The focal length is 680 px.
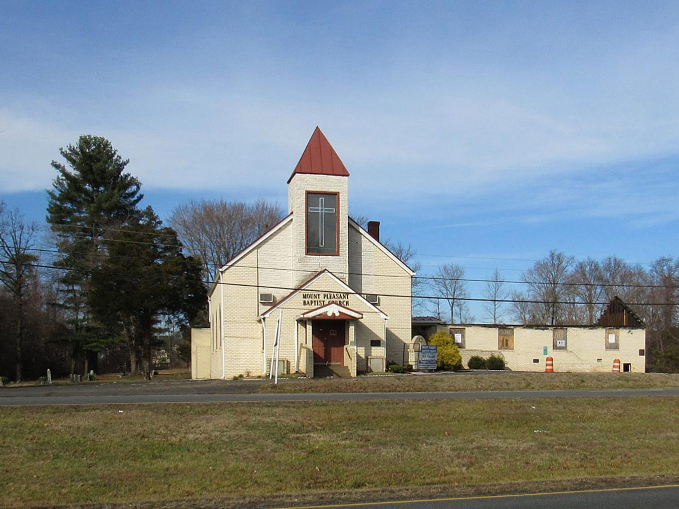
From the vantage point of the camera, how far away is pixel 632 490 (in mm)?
10578

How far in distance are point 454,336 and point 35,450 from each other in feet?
101

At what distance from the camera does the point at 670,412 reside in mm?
19173

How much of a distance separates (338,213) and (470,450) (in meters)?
22.3

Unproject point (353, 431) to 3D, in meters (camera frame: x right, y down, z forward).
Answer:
(0.30, 3.99, 15.39)

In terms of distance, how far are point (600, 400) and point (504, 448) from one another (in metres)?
8.40

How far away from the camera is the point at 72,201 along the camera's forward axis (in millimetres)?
61252

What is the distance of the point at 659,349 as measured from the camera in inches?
2491

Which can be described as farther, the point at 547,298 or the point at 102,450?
the point at 547,298

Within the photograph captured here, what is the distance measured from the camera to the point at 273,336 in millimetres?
32141

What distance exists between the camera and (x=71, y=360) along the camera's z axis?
2314 inches

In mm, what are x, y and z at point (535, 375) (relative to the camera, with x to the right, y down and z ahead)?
(8324, 5163, 29028)

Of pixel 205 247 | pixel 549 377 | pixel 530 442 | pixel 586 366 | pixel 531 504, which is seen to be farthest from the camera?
pixel 205 247

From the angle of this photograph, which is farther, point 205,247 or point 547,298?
point 547,298

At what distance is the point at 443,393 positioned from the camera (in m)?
22.9

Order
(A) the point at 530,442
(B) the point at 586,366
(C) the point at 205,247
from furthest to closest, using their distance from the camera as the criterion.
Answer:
(C) the point at 205,247 → (B) the point at 586,366 → (A) the point at 530,442

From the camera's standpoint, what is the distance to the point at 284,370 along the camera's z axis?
31.3 meters

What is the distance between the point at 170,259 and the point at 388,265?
1913 centimetres

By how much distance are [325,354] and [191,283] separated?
20184mm

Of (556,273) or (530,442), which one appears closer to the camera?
(530,442)

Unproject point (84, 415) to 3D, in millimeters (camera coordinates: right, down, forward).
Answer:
(-6246, 3932, 16671)

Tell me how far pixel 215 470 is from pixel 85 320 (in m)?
50.6

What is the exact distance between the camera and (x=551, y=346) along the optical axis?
41.7m
